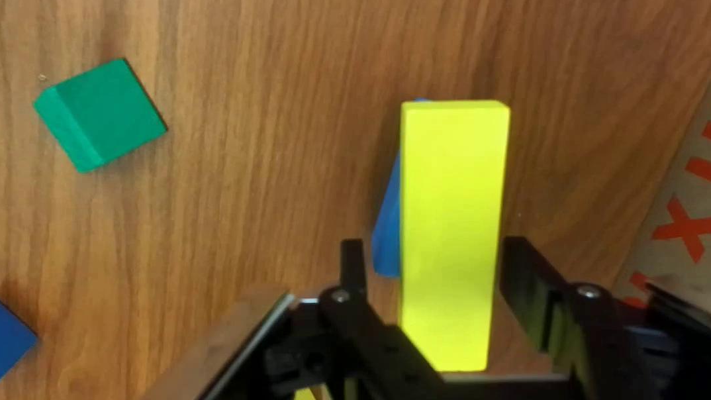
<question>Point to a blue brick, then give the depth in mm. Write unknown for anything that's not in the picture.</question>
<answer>(388,241), 181 mm</answer>
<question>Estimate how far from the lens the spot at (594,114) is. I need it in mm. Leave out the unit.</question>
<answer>181</answer>
